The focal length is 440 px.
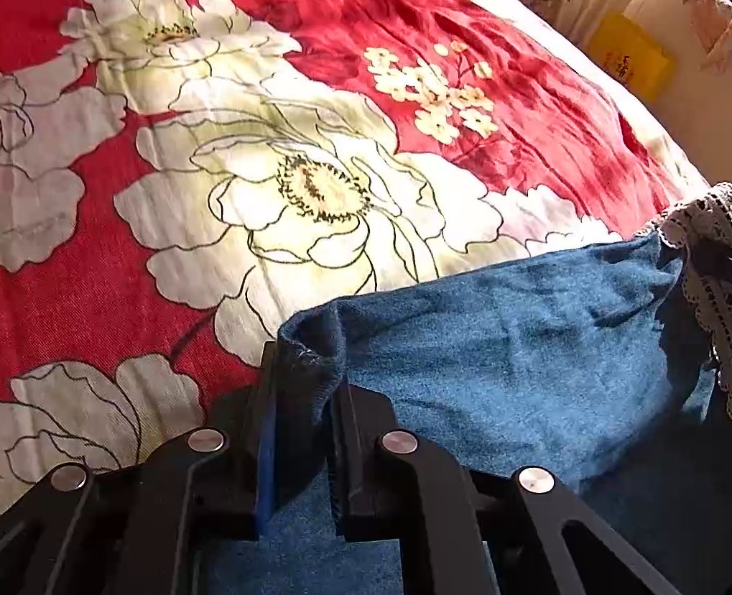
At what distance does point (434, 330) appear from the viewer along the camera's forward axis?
6.14 inches

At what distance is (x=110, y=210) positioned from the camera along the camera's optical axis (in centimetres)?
15.1

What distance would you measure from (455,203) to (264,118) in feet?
0.344

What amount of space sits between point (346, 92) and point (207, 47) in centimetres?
8.9

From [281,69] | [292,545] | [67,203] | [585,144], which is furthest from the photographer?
[585,144]

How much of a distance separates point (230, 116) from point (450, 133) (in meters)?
0.131

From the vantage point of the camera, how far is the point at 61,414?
11.6cm

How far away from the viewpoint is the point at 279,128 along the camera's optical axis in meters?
0.204

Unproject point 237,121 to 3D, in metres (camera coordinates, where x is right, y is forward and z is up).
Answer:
(-0.061, 0.195, 0.085)

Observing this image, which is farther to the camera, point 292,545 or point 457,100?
point 457,100

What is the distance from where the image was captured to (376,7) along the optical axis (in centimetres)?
30.7

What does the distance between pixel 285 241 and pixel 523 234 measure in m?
0.120

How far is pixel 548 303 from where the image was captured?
0.178 meters

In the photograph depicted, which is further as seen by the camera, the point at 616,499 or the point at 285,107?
the point at 285,107

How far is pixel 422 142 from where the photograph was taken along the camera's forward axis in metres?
0.238

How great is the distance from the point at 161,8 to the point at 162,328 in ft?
0.764

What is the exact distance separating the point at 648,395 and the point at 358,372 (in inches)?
5.73

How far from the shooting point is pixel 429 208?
0.688 feet

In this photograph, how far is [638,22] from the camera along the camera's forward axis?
1119 millimetres

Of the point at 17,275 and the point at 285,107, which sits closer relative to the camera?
the point at 17,275

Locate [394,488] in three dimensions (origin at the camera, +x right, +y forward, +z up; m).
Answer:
(0.006, 0.075, -0.035)

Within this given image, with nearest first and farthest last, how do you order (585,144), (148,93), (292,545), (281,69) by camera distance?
(292,545) < (148,93) < (281,69) < (585,144)

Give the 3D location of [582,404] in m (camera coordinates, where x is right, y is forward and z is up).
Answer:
(0.091, 0.165, -0.045)
